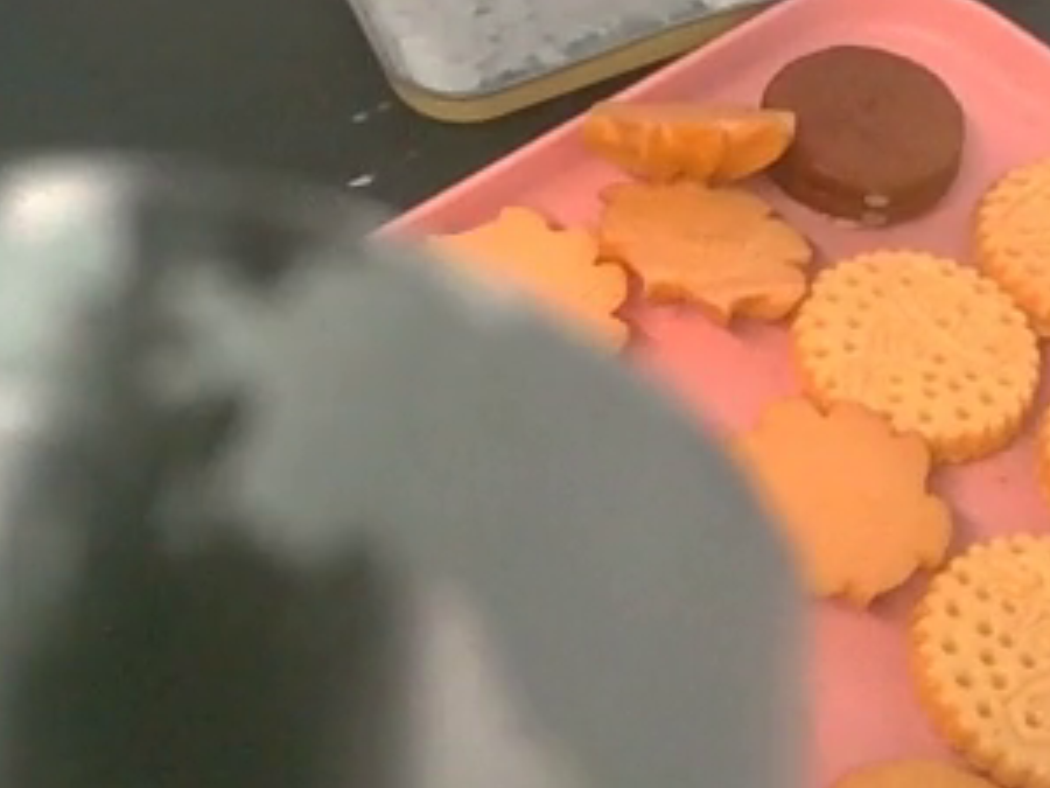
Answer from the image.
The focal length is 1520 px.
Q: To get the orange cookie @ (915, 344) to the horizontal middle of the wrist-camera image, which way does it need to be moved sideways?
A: left
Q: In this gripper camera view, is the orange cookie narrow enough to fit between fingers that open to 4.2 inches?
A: Yep.
